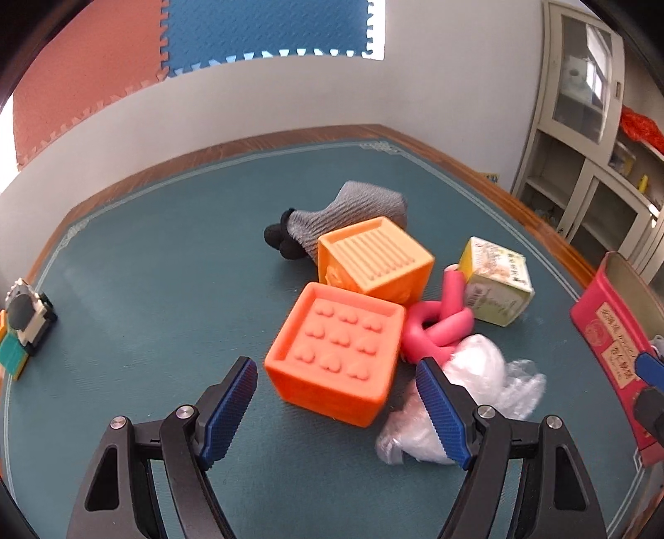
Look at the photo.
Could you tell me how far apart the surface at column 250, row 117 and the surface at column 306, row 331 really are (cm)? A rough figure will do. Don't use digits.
sixty-five centimetres

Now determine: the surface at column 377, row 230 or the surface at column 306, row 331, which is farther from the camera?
the surface at column 377, row 230

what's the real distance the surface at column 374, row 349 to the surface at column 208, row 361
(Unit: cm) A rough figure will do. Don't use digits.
twelve centimetres

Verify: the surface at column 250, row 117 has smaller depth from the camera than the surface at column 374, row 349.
no

